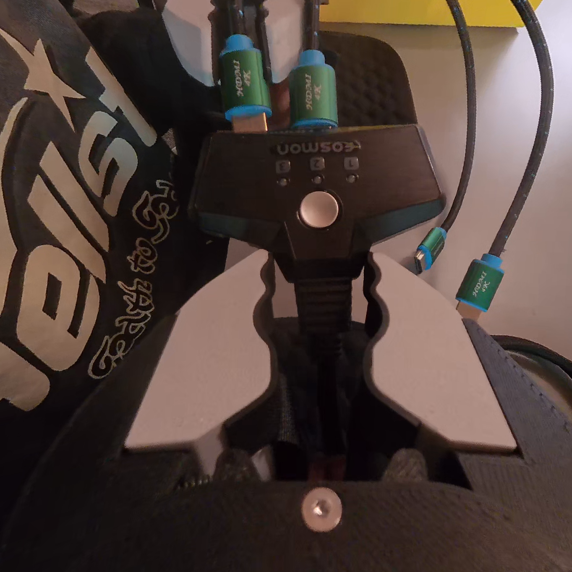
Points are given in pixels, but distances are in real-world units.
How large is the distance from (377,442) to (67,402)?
0.23 metres

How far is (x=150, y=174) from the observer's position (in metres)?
0.28

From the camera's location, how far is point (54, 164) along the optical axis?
0.701ft

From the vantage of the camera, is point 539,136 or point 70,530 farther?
point 539,136

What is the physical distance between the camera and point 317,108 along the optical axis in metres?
0.14

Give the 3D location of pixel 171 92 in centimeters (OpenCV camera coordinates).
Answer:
(-11.2, -19.5, 35.0)

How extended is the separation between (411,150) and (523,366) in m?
0.18

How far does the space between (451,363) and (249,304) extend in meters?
0.06

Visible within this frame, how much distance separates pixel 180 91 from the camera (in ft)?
1.13

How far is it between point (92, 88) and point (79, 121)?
0.095ft

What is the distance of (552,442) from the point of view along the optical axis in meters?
0.06

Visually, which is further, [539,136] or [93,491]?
[539,136]

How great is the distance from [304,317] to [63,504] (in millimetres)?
91

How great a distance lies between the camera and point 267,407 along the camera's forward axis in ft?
0.24

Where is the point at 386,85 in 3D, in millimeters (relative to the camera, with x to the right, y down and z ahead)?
(95, -186, 300)

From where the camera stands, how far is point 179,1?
0.16 meters

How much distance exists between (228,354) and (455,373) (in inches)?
2.08

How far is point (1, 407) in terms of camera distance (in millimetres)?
201

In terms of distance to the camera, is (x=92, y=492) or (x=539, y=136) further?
(x=539, y=136)

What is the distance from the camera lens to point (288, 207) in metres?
0.13

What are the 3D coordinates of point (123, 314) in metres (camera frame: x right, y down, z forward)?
(-0.113, 0.020, 0.257)
